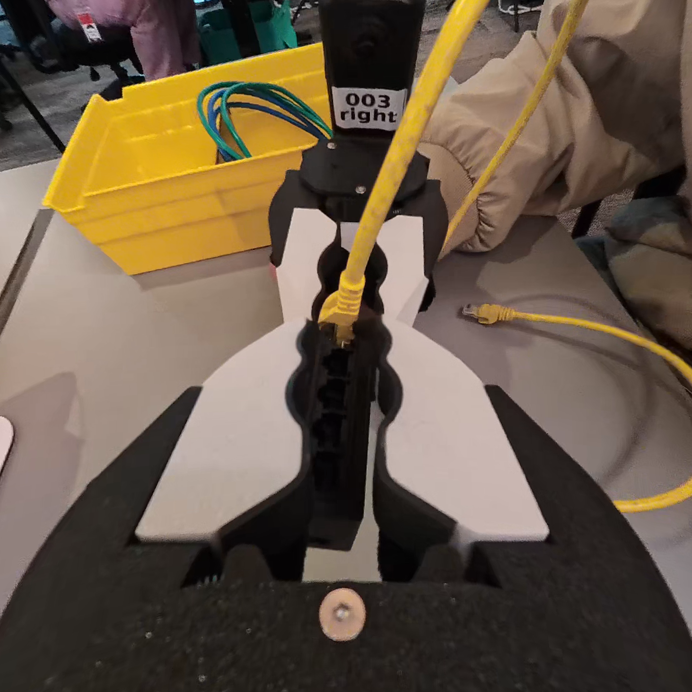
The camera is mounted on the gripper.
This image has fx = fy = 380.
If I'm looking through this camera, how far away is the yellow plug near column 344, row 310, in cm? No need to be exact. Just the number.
14
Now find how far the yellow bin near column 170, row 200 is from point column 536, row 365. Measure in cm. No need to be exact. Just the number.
34
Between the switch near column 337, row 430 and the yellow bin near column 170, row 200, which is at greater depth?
yellow bin
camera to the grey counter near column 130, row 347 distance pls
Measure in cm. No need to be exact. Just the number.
36
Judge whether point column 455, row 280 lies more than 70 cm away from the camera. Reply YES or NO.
NO
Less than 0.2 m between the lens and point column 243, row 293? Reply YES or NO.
NO
